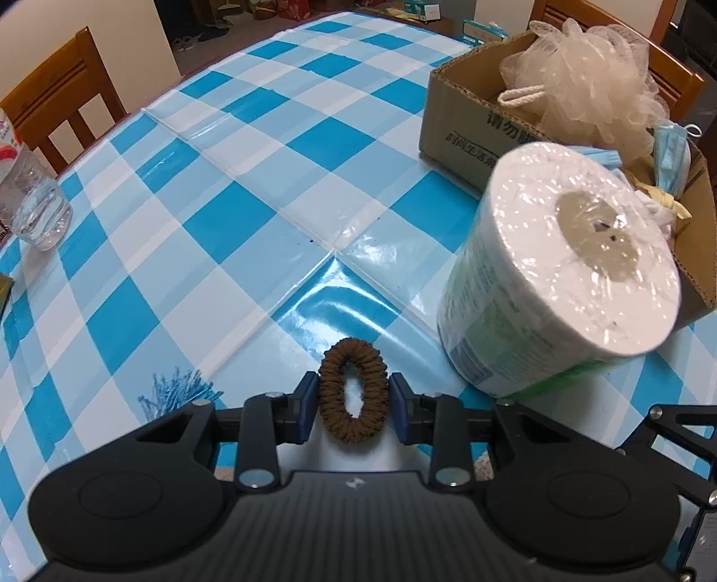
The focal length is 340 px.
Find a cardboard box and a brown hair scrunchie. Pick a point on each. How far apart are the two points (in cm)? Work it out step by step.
Cardboard box: at (466, 130), depth ≈ 19.7 cm
Brown hair scrunchie: at (349, 429), depth ≈ 15.1 cm
Gap in the image plane ≈ 19.4 cm
Depth gap = 19.7 - 15.1 = 4.6 cm
Distance = sqrt(gap in the image plane^2 + depth gap^2) = sqrt(19.4^2 + 4.6^2) = 19.9 cm
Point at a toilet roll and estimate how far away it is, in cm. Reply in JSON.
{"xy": [563, 276], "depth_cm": 9.5}
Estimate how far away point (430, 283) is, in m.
0.206
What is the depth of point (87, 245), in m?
0.228
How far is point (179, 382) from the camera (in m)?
0.181
